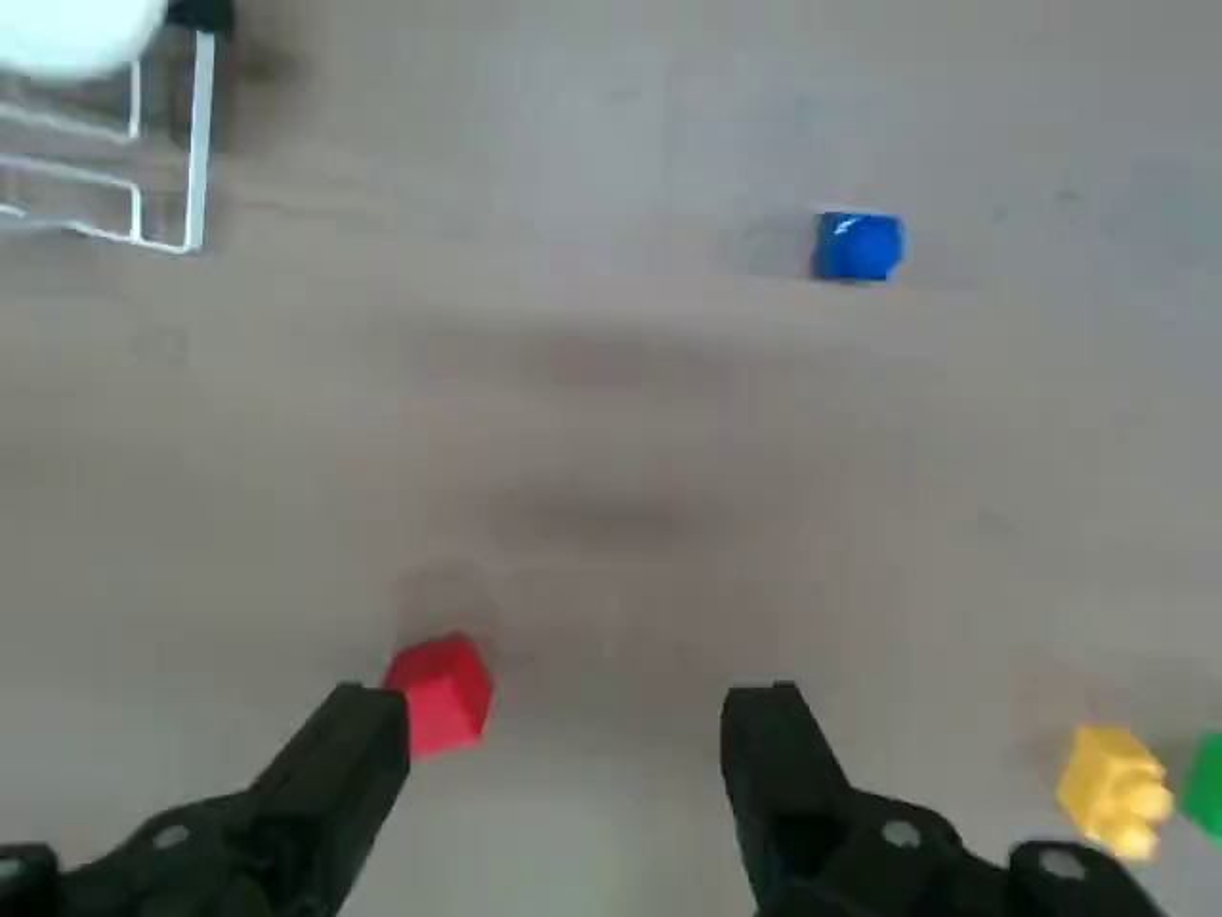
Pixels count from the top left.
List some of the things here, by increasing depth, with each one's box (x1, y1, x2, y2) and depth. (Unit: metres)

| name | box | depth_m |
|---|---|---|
| blue block | [811, 212, 903, 281] | 0.355 |
| white wire rack | [0, 31, 216, 254] | 0.377 |
| red block | [382, 634, 493, 758] | 0.422 |
| yellow block | [1058, 726, 1172, 860] | 0.461 |

